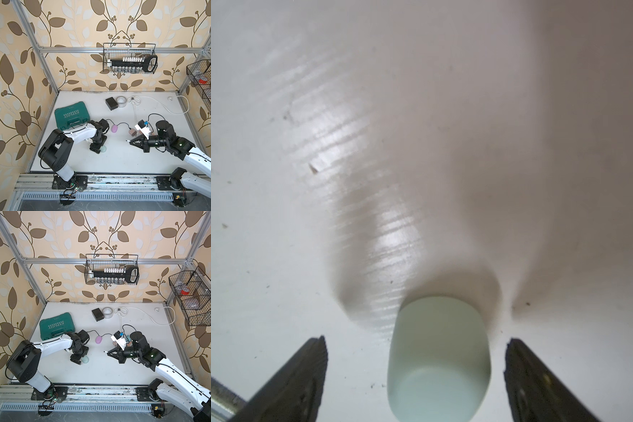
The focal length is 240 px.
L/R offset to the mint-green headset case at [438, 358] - right by 0.8 cm
